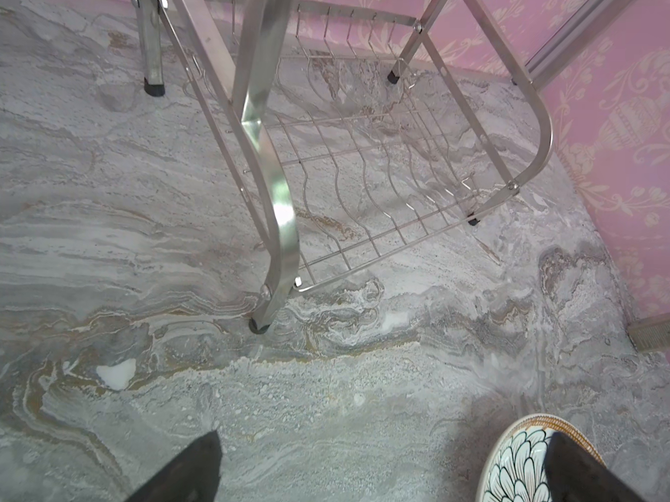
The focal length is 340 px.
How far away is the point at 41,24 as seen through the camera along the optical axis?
328 mm

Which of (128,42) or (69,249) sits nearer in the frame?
(69,249)

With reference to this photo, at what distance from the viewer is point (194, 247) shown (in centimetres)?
29.8

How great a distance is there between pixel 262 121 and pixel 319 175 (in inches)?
7.90

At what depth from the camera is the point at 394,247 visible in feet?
1.23

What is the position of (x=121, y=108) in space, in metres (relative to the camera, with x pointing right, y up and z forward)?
(-0.180, 0.115, 0.324)

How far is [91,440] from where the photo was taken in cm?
22.9

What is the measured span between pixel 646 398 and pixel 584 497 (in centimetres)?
57.3

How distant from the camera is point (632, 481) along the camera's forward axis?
36.8 centimetres

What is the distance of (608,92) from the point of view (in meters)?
0.58

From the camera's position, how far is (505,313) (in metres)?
0.40

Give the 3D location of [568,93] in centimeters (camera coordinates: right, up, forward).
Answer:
(48.3, 30.5, 63.8)

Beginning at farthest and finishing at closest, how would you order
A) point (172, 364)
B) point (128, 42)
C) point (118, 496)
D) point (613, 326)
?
point (613, 326) > point (128, 42) > point (172, 364) > point (118, 496)

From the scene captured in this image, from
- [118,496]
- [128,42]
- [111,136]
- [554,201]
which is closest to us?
[118,496]

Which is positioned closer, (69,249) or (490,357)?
(69,249)

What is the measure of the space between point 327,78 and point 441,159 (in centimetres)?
18.4

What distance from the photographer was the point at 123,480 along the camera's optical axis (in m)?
0.23

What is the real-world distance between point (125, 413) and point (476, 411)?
0.30 metres

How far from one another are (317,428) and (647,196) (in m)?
0.69

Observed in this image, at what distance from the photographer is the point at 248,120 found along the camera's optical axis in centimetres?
17.4

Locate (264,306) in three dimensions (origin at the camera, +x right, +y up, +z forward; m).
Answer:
(-0.046, -0.036, 0.239)

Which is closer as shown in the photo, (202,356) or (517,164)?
(202,356)

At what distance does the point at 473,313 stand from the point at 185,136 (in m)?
0.35
